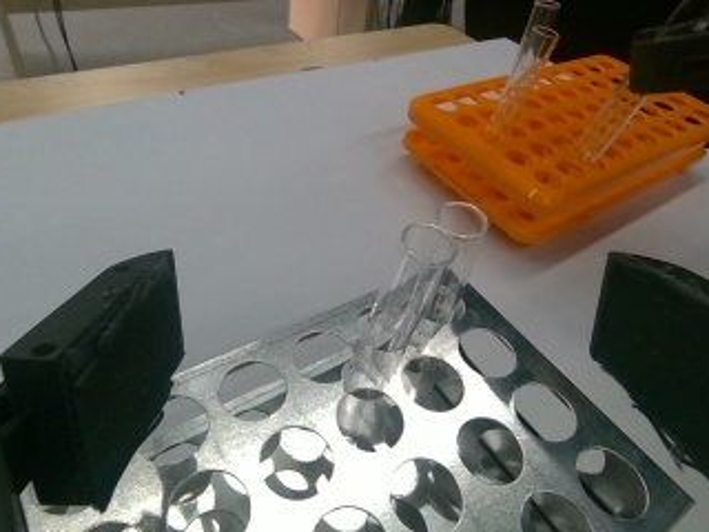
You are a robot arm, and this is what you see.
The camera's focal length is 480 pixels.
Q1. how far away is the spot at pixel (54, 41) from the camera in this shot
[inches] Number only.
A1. 52.1

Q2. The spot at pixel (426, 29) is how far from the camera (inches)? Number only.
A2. 24.1

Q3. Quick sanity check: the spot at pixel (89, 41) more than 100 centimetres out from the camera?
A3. Yes

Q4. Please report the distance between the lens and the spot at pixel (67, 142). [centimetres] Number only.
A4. 30.8

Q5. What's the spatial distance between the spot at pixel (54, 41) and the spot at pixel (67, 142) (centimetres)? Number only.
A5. 133.8

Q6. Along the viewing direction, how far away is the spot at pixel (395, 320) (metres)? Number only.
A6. 0.152

